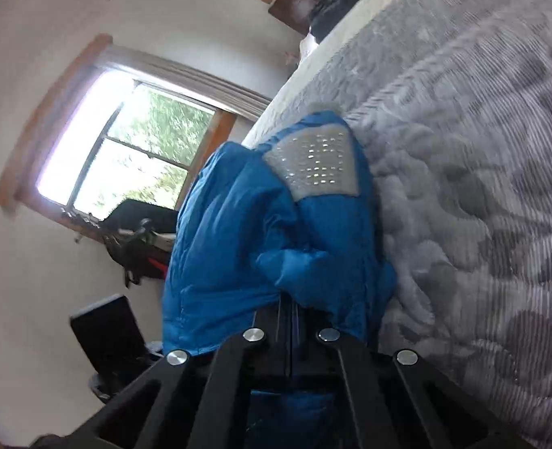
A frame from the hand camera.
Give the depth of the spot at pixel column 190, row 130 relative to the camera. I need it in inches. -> Depth: 85.4 in.
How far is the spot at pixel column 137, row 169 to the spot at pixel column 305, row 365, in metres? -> That's roughly 2.240 m.
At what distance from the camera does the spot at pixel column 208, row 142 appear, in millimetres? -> The spot at pixel column 208, row 142 sits about 2090 mm away.
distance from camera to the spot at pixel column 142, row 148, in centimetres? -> Looks like 192.8 cm.
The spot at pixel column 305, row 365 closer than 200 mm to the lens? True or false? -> True
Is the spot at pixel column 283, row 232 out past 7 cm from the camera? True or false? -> True
